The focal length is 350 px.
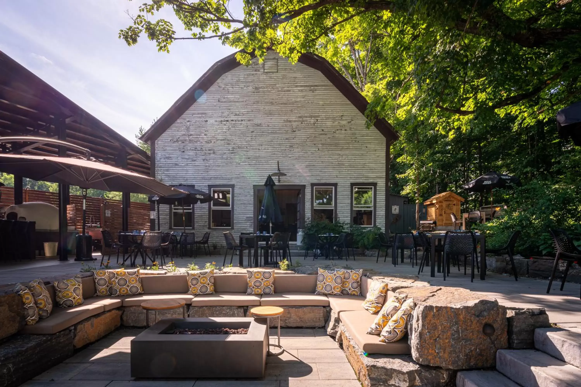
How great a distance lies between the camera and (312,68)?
12875mm

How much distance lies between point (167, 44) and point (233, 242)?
4.84 m

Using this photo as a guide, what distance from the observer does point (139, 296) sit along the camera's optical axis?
17.8 ft

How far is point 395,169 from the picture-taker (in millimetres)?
23844

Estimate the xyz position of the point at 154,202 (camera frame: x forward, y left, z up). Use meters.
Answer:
(11.19, 4.37, -0.30)

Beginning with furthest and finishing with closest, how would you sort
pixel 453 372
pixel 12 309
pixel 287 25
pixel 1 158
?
pixel 287 25
pixel 1 158
pixel 12 309
pixel 453 372

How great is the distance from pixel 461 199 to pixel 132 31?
1285 cm

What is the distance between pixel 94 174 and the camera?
6438 millimetres

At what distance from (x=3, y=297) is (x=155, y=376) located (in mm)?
1769

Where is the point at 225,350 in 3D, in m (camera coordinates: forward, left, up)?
(3.49, 0.65, -1.58)

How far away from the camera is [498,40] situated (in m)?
6.24

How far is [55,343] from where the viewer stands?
3809 mm

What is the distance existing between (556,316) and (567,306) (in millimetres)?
660

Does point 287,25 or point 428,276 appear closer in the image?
point 428,276

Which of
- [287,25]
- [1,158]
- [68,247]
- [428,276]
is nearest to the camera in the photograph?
[1,158]

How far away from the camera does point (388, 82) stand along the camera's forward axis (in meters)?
11.5

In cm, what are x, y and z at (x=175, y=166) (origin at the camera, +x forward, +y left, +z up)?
(1292, 428, 99)

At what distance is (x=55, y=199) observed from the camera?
48.4 ft

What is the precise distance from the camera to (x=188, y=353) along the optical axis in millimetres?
3479

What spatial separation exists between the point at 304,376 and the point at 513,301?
8.82 feet

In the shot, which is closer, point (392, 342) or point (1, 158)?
point (392, 342)

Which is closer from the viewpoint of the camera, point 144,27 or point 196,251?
point 144,27

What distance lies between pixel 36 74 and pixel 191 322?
747cm
